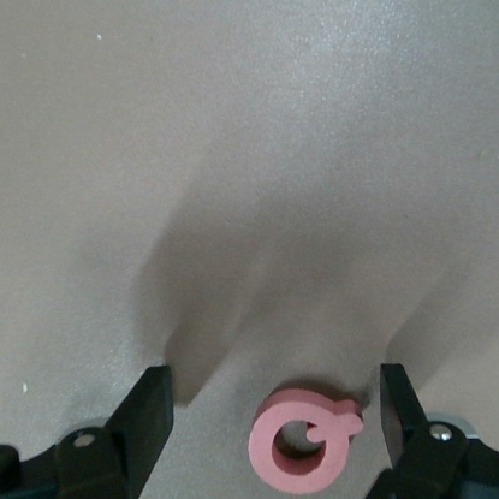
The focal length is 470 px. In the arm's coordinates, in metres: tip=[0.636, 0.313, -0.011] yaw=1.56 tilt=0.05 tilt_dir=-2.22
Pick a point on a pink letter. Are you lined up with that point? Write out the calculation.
Pink letter: at (300, 451)
Spot straight below the gripper: (275, 381)
Gap right in the image ≈ 0.008 m
Gap up in the image ≈ -0.023 m
Image right, in the arm's axes = (cos(yaw), sin(yaw)) = (cos(1.56), sin(1.56)) = (0.011, 1.000)
Image up, in the arm's axes = (-sin(yaw), cos(yaw)) = (-1.000, 0.011)
Move = gap right × image right + gap up × image up = 0.008 × (0.011, 1.000) + (-0.023) × (-1.000, 0.011) = (0.023, 0.008) m
Target = tip + move = (0.636, 0.313) + (0.023, 0.008) = (0.659, 0.321) m
Length of the move = √(0.023² + 0.008²) = 0.024 m
Lined up (within 0.02 m)? 0.024 ≥ 0.02, so no
